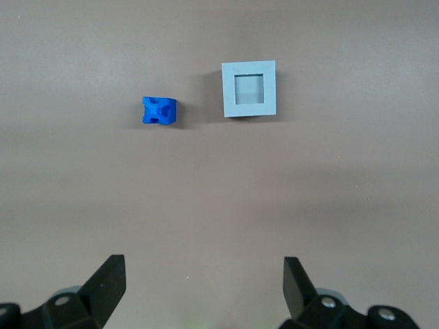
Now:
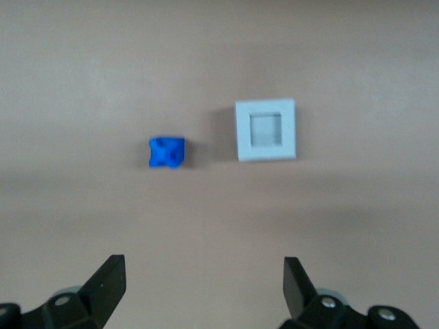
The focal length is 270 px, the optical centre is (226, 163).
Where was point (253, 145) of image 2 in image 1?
[237, 103]
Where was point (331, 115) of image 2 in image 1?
[311, 79]
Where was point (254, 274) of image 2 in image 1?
[241, 225]
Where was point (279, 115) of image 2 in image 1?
[261, 75]
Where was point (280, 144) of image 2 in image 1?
[262, 102]
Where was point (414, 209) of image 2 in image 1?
[386, 167]
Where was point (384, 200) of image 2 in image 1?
[359, 159]
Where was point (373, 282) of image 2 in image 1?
[348, 234]
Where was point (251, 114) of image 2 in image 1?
[235, 74]
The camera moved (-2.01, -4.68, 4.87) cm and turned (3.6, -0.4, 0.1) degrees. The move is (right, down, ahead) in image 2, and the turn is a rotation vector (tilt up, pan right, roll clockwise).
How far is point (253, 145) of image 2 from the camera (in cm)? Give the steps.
In image 1: (237, 103)
Lens distortion: small
Without the rotation = (237, 103) rotated by (-3.6, 0.4, -0.1) degrees = (239, 121)
Disparity in y = 121 - 145 = -24 px
Pixels from centre = 121 - 163 = -42 px
Depth = (focal length * move down - pixels from centre * move ahead) / disparity = (270 * (-4.68) - (-42) * 4.87) / (-24) = (-1263.6 - (-204.54)) / (-24) = -1059.06 / (-24) = 44.1 cm
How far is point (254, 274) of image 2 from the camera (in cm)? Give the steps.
In image 1: (241, 225)
Lens distortion: small
Without the rotation = (241, 225) rotated by (-3.6, 0.4, -0.1) degrees = (243, 243)
Disparity in y = 243 - 274 = -31 px
Pixels from centre = 243 - 163 = 80 px
Depth = (focal length * move down - pixels from centre * move ahead) / disparity = (270 * (-4.68) - 80 * 4.87) / (-31) = (-1263.6 - 389.6) / (-31) = -1653.2 / (-31) = 53.3 cm
